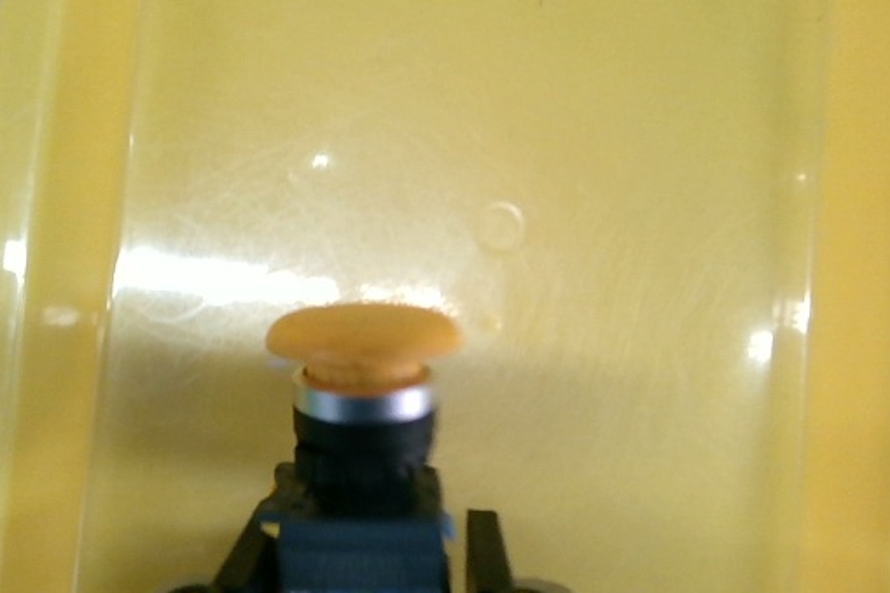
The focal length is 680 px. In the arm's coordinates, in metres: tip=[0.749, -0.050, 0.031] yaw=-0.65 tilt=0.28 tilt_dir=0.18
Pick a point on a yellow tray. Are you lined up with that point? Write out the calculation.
Yellow tray: pixel (626, 125)
Spot straight below the gripper: (379, 550)
Offset right in the picture ≈ 0.082 m
Offset up in the picture ≈ 0.119 m
Picture right, in the arm's axes = (cos(yaw), sin(yaw)) = (cos(-0.65), sin(-0.65)) = (0.796, -0.605)
Picture up, in the arm's axes = (-sin(yaw), cos(yaw)) = (0.605, 0.796)
Move = offset right × picture right + offset up × picture up = 0.082 × (0.796, -0.605) + 0.119 × (0.605, 0.796) = (0.137, 0.045) m
Target = tip + move = (0.749, -0.050) + (0.137, 0.045) = (0.886, -0.005) m
Length of the move = √(0.137² + 0.045²) = 0.144 m
Lined up (within 0.02 m)? 0.144 ≥ 0.02, so no
